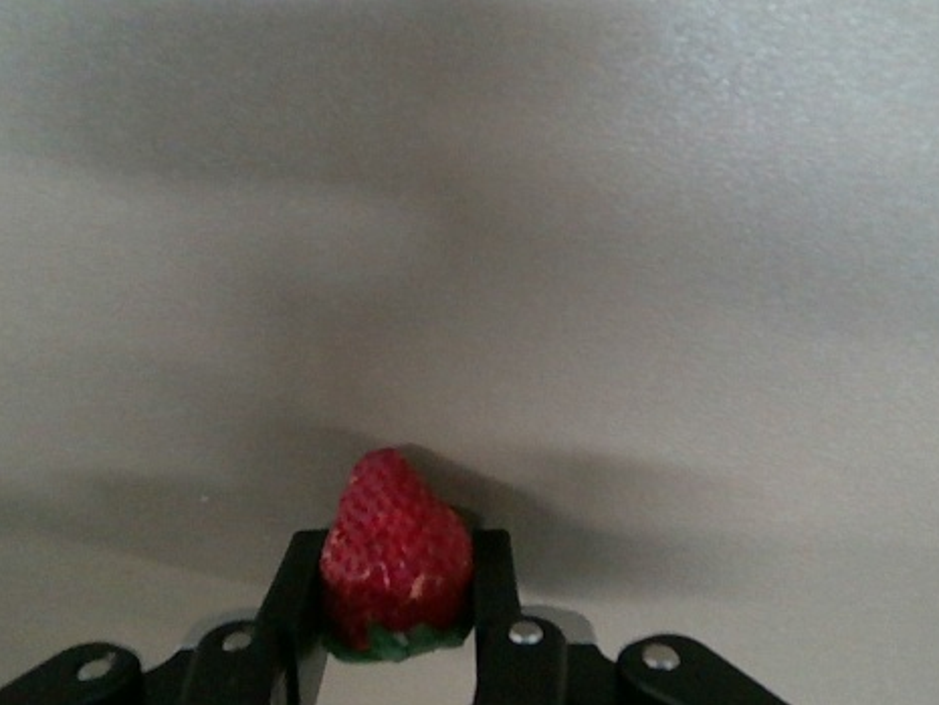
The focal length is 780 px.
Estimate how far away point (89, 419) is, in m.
0.154
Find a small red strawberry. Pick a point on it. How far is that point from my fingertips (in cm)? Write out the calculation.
Where the fingertips would meet: at (401, 576), depth ≈ 16.4 cm
Small red strawberry: at (396, 552), depth ≈ 13.5 cm
Ahead = object depth - fingertip depth = 13.5 - 16.4 = -2.9 cm
Right of the fingertips ≈ 0.1 cm
Down from the fingertips ≈ -1.5 cm
Straight-line distance = sqrt(ahead^2 + right^2 + down^2) = sqrt((-2.9)^2 + 0.1^2 + (-1.5)^2) = 3.3 cm
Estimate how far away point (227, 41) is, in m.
0.130
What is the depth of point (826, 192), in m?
0.131
